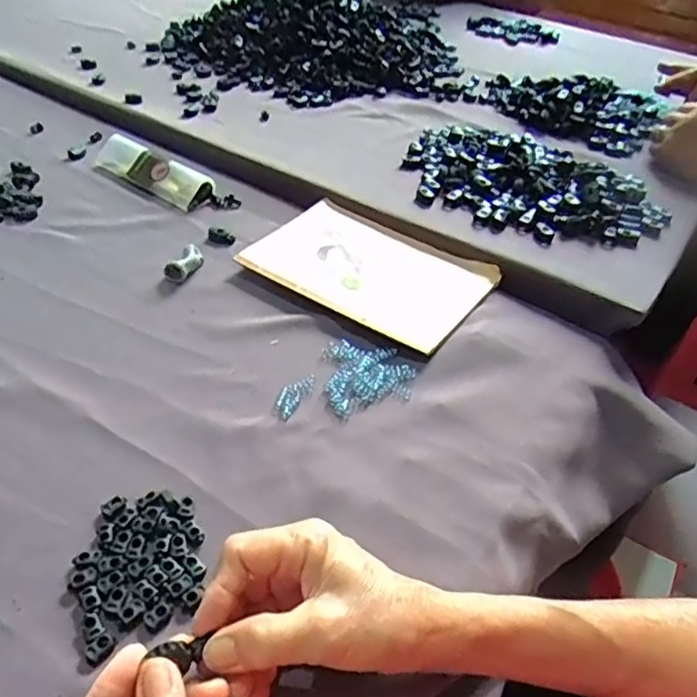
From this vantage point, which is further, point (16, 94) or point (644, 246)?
point (16, 94)

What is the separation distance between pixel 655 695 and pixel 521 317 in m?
0.314

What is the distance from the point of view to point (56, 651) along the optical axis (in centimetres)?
31.7

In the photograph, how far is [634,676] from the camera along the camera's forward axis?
30.2 centimetres

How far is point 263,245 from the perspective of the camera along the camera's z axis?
0.590m

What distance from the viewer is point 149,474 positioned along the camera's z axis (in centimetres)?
40.1

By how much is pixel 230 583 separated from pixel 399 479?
14.8 cm

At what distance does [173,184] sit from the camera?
68.6 centimetres

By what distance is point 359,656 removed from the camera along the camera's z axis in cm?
26.8

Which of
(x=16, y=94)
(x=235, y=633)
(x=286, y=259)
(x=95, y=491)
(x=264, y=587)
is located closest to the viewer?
(x=235, y=633)

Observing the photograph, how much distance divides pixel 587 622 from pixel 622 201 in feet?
1.582

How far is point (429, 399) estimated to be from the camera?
457mm

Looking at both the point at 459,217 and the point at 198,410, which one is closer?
the point at 198,410

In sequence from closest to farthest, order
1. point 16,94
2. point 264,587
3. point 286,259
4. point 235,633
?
point 235,633, point 264,587, point 286,259, point 16,94

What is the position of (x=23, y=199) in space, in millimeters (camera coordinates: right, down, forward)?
(-340, -156, 639)

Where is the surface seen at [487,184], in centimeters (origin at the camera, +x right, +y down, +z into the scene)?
(14.9, -17.7, 65.6)

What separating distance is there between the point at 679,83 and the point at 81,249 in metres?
0.794

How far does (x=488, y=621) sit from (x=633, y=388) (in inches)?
11.65

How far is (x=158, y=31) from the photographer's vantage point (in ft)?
3.448

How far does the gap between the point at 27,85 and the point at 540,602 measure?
3.191ft

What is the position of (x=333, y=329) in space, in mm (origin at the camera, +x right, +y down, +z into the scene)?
(-12, -16, 521)

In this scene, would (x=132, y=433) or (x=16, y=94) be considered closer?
(x=132, y=433)

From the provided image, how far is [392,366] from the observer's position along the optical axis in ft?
1.596
